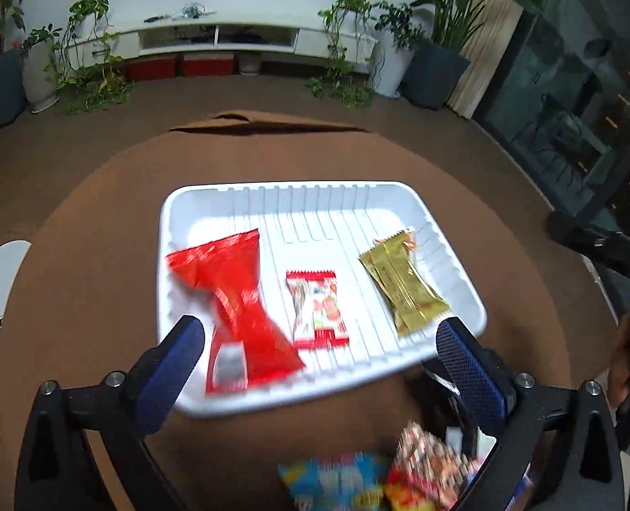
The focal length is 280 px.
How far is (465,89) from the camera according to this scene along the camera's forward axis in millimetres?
1770

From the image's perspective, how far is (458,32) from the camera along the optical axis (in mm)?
1298

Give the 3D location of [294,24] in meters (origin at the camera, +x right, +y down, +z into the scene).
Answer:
(-0.119, -1.275, 1.180)

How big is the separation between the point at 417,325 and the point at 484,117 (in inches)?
103.11

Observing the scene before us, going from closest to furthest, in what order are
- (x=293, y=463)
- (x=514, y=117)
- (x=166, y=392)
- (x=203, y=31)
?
1. (x=166, y=392)
2. (x=293, y=463)
3. (x=203, y=31)
4. (x=514, y=117)

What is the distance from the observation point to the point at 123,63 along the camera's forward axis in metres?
1.034

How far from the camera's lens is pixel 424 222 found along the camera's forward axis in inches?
11.69

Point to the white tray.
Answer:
[177,215]

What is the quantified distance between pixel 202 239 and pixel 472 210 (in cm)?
36.9

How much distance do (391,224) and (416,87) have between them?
1.901 metres

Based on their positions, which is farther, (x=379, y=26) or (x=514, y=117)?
(x=514, y=117)

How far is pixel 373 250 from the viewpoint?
0.273 meters

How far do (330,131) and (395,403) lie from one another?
377mm

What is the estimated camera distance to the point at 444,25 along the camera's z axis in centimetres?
131.7

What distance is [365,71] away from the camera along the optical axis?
1.598 m

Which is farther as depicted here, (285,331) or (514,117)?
(514,117)

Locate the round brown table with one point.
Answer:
[100,229]

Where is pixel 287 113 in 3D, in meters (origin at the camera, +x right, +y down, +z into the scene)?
(-0.137, -0.691, 1.256)

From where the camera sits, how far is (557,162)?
63.24 inches
